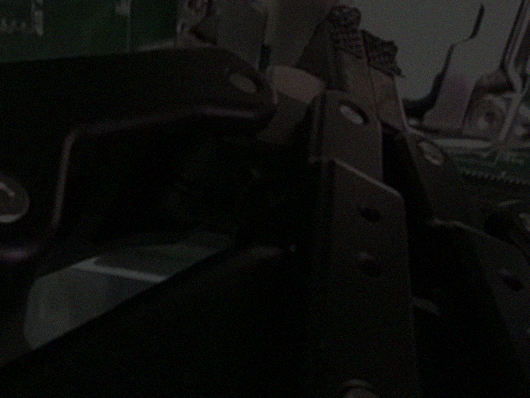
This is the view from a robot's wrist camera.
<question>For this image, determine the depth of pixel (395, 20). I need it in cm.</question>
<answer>15.7</answer>
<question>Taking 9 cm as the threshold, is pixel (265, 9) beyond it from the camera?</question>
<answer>yes</answer>
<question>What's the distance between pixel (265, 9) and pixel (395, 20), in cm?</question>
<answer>2.9</answer>
